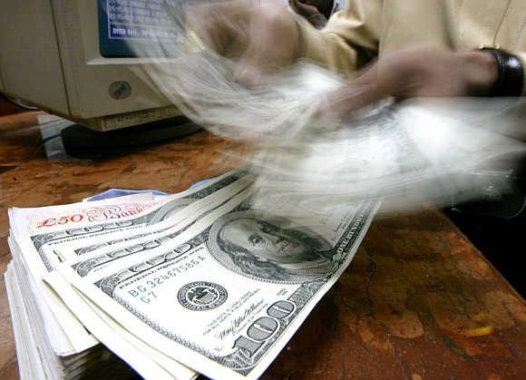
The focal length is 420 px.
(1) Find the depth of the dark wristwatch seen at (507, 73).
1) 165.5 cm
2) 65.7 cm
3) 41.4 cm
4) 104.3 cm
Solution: 3
